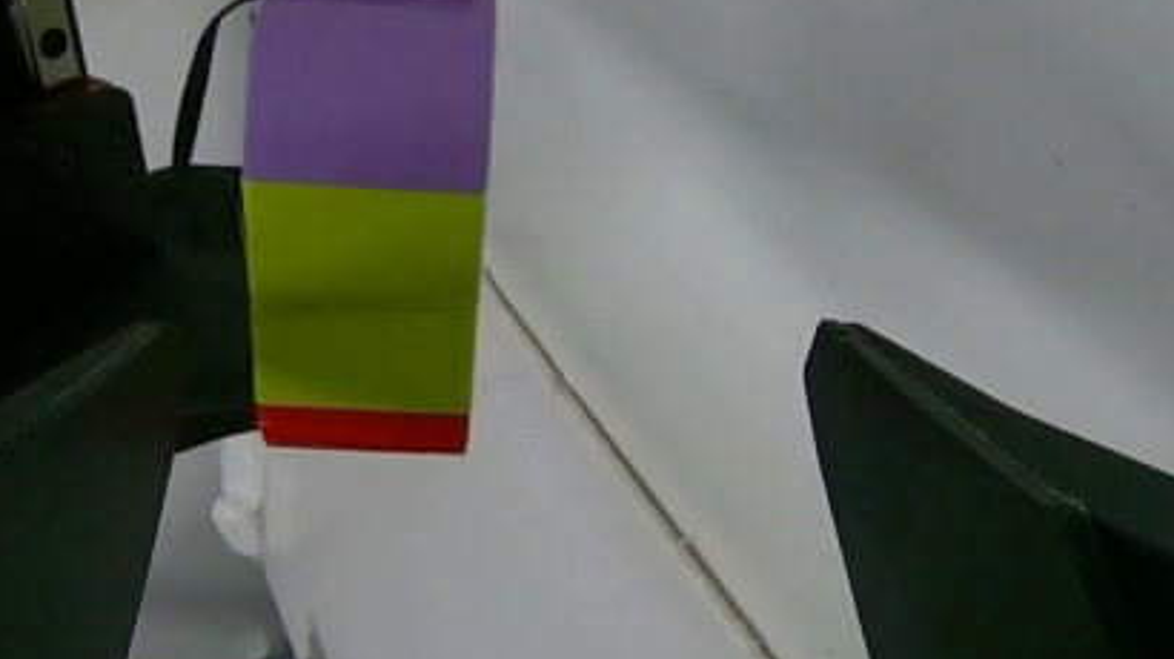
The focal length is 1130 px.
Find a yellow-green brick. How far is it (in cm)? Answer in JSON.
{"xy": [365, 279], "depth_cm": 15.4}
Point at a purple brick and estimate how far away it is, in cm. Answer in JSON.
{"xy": [370, 81], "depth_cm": 14.5}
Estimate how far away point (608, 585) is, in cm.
49.5
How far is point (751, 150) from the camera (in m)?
0.379
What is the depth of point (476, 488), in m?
0.621
